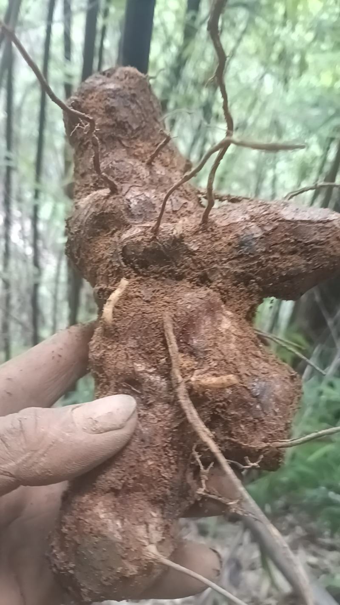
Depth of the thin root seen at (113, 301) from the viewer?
14.8 cm
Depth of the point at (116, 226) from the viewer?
16.1 cm
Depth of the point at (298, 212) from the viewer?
15.0 cm
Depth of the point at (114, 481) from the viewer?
13.7 cm
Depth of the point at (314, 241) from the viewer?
14.6 cm
